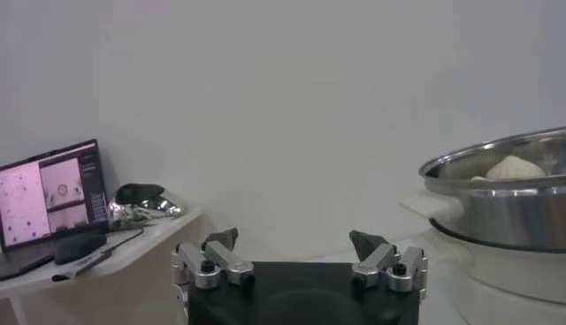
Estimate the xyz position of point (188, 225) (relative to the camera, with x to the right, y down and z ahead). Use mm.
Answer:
(-260, 168, 790)

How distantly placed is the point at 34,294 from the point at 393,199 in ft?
3.538

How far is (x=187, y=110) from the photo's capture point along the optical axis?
0.760 m

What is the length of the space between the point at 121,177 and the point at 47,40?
1.390 feet

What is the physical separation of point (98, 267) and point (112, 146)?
0.443 m

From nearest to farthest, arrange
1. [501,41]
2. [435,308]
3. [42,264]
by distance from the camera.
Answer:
1. [435,308]
2. [42,264]
3. [501,41]

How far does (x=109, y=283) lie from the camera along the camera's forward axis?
84.0 centimetres

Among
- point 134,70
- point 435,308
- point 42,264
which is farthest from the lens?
point 134,70

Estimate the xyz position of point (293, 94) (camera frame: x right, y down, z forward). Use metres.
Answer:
(0.022, -0.174, 0.725)

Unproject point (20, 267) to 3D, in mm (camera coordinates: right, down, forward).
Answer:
(-496, 195, 543)

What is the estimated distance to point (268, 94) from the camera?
2.402ft

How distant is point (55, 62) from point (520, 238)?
3.463 feet

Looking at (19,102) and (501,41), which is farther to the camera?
(19,102)

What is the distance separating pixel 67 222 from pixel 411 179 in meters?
0.908

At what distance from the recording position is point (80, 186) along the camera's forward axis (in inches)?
30.47

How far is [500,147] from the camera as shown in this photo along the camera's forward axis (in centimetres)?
46.8

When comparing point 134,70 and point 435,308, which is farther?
point 134,70

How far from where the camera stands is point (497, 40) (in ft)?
2.166

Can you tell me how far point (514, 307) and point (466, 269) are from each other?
54 millimetres

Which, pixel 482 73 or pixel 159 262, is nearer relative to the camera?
pixel 482 73

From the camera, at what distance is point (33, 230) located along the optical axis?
31.23 inches

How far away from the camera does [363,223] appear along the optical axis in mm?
737

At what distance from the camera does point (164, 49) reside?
0.751 meters
